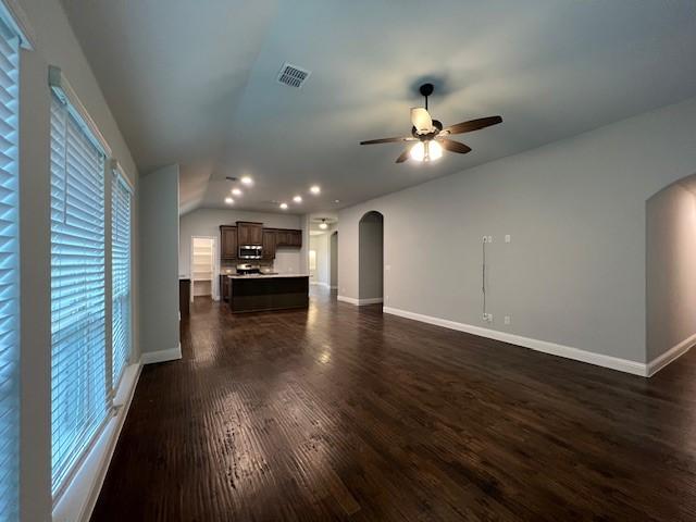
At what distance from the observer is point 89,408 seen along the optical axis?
1.79 meters

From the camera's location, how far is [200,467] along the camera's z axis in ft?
6.15

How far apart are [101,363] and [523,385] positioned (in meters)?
3.75

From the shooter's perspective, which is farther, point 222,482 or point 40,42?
point 222,482

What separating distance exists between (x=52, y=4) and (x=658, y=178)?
499 cm

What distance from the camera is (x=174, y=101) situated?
2.35 metres

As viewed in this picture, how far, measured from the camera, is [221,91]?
2.41m

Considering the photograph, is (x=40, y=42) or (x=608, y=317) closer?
(x=40, y=42)

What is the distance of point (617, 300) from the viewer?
11.4ft

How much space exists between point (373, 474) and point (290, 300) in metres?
6.10

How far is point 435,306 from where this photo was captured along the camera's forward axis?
5.80m

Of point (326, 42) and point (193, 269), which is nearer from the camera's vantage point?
point (326, 42)

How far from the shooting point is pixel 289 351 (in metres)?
4.18

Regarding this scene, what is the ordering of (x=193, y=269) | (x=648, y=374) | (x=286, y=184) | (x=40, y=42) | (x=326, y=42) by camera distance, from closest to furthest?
(x=40, y=42) → (x=326, y=42) → (x=648, y=374) → (x=286, y=184) → (x=193, y=269)

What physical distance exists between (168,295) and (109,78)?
2.63 m

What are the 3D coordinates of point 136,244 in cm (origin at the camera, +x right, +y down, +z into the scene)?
(-252, -20, 346)

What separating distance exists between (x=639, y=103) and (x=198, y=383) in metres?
5.45

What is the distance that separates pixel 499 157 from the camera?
451 centimetres

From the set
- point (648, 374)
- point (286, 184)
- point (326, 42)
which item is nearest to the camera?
point (326, 42)

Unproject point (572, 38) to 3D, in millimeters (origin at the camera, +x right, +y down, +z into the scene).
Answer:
(1599, -1584, 2074)

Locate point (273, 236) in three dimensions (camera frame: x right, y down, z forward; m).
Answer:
(-2.56, -0.84, 10.02)

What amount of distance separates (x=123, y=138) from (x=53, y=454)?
261 cm

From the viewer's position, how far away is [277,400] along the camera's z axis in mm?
2752
